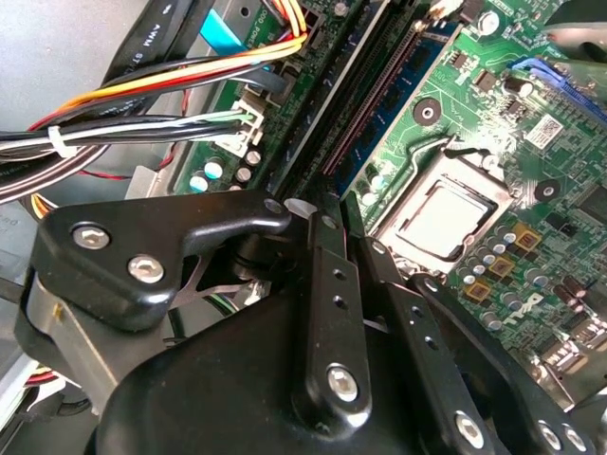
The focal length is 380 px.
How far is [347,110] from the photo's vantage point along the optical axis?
153 millimetres

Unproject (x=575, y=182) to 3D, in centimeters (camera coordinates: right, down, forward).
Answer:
(13.1, -2.0, 17.8)

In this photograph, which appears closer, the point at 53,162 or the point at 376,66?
the point at 53,162

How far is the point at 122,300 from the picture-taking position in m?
0.067

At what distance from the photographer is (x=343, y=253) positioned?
116 mm

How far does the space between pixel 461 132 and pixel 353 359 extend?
0.128 meters

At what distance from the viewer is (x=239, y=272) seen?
0.370 ft

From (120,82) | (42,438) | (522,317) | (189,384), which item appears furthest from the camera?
(522,317)

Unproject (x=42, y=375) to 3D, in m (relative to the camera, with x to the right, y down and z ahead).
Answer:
(-0.104, 0.061, 0.149)

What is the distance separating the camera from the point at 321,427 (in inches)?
2.47

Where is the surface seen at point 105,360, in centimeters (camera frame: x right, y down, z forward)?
(-3.4, 2.3, 6.4)

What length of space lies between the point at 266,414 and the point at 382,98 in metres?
0.127

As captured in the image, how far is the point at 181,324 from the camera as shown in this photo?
0.229 meters

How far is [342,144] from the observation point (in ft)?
0.524

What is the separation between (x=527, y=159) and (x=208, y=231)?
152 millimetres

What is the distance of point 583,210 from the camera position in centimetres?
18.5

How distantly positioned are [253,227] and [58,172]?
0.219 ft

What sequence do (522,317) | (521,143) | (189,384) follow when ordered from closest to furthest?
(189,384) < (521,143) < (522,317)

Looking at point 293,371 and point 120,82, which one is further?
point 120,82

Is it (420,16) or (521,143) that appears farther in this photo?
(521,143)

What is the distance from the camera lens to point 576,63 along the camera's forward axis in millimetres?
122

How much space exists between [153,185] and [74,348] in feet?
0.409

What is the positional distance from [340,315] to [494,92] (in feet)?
0.418
